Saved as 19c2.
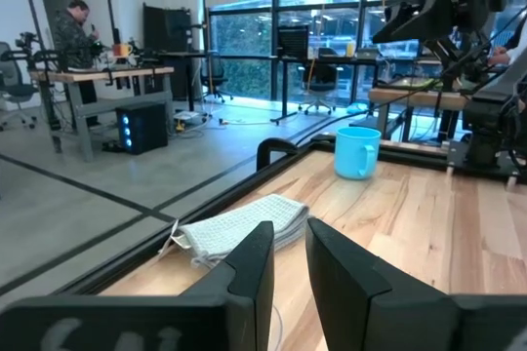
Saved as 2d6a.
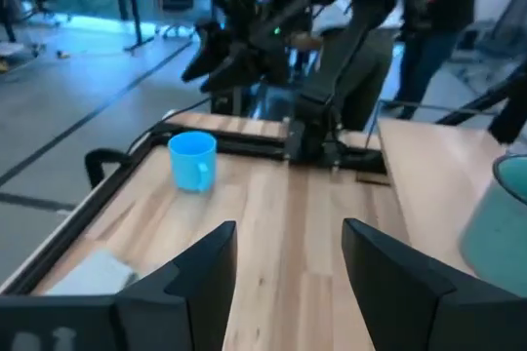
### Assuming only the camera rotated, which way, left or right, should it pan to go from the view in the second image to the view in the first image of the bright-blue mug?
left

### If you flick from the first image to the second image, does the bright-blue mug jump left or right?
left

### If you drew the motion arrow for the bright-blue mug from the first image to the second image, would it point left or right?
left

